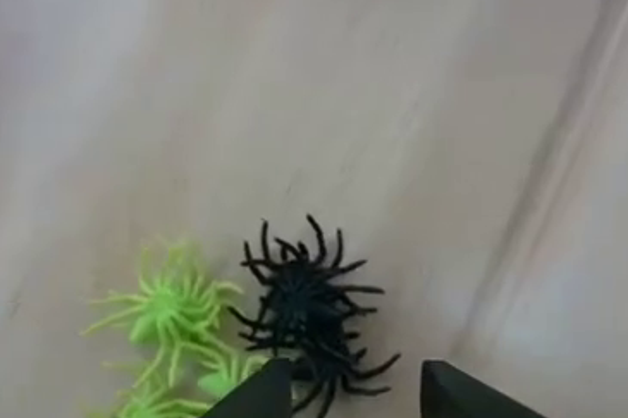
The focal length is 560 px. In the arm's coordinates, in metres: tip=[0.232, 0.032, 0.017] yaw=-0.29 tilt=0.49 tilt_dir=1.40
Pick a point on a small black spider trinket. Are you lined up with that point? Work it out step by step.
Small black spider trinket: at (308, 308)
Where the gripper would land: (356, 381)
Error right in the image ≈ -0.011 m
Error up in the image ≈ 0.017 m
Image right, in the arm's axes = (cos(yaw), sin(yaw)) = (cos(-0.29), sin(-0.29)) = (0.958, -0.286)
Image up, in the arm's axes = (-sin(yaw), cos(yaw)) = (0.286, 0.958)
Move = error right × image right + error up × image up = -0.011 × (0.958, -0.286) + 0.017 × (0.286, 0.958) = (-0.006, 0.019) m
Goal = tip + move = (0.232, 0.032) + (-0.006, 0.019) = (0.226, 0.051) m
Length of the move = √((-0.006)² + 0.019²) = 0.01992 m
Lined up (within 0.02 m)? 0.01992 < 0.02, so yes
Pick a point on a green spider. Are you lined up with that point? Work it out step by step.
Green spider: at (171, 313)
Where the gripper would land: (356, 381)
Error right in the image ≈ -0.046 m
Error up in the image ≈ 0.017 m
Image right, in the arm's axes = (cos(yaw), sin(yaw)) = (cos(-0.29), sin(-0.29)) = (0.958, -0.286)
Image up, in the arm's axes = (-sin(yaw), cos(yaw)) = (0.286, 0.958)
Move = error right × image right + error up × image up = -0.046 × (0.958, -0.286) + 0.017 × (0.286, 0.958) = (-0.039, 0.029) m
Goal = tip + move = (0.232, 0.032) + (-0.039, 0.029) = (0.193, 0.061) m
Length of the move = √((-0.039)² + 0.029²) = 0.049 m
Lined up (within 0.02 m)? 0.049 ≥ 0.02, so no
